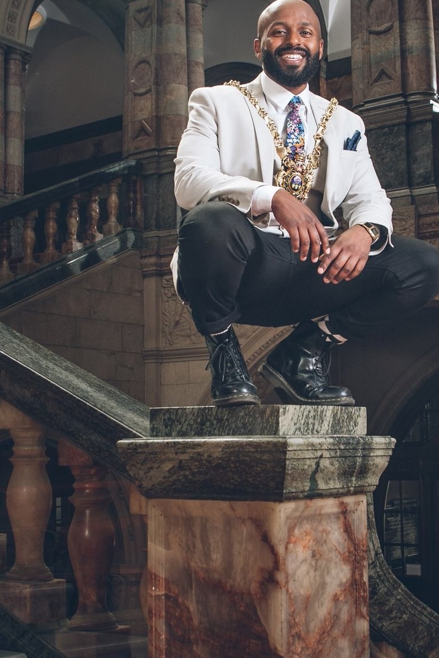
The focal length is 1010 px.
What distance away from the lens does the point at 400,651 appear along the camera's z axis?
2.66 m

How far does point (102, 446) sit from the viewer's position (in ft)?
8.66

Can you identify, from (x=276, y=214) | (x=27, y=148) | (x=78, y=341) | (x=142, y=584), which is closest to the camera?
(x=276, y=214)

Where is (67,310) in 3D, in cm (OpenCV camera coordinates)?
(-130, -17, 875)

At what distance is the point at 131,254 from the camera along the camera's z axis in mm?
9553

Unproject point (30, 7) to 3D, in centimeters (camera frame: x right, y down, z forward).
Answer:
(-228, -387, 1199)

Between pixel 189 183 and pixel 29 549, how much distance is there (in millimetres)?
1209

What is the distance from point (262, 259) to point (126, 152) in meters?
8.05

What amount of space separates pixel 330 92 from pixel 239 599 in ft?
41.6

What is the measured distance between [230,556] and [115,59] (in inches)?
605

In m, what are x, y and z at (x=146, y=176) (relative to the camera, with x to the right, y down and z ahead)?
(-0.72, -1.50, 9.81)

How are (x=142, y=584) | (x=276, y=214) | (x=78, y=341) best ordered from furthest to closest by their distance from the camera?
1. (x=78, y=341)
2. (x=142, y=584)
3. (x=276, y=214)

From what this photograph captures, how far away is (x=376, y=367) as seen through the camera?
33.2 feet

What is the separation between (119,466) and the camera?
2.61 m

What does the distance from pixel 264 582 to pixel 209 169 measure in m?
0.90

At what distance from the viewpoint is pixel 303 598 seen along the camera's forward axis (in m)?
2.16

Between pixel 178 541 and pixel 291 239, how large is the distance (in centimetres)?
72

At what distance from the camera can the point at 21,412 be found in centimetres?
290

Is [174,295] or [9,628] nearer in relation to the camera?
[9,628]

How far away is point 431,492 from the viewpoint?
10647 millimetres

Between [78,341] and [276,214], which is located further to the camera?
[78,341]

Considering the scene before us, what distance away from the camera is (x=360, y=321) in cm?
238

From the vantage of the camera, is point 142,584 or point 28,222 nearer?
point 142,584
